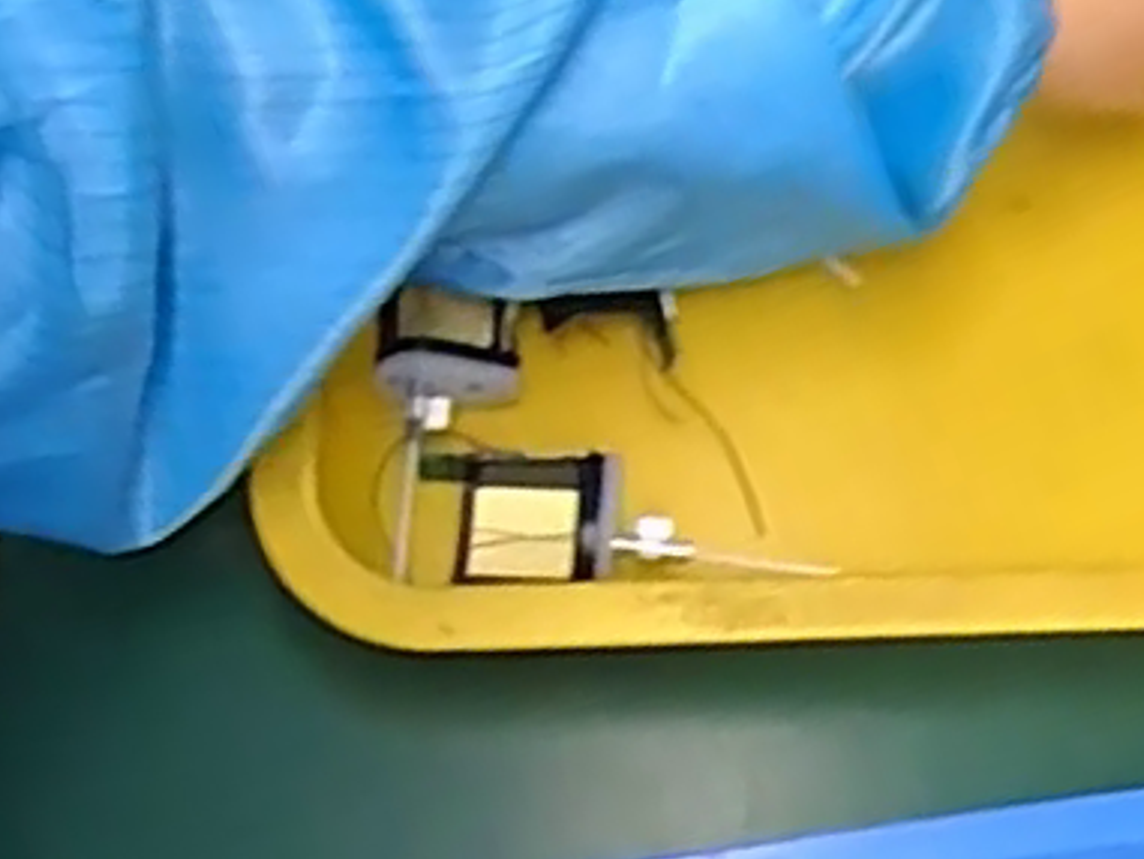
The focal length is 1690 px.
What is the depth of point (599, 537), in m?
0.40
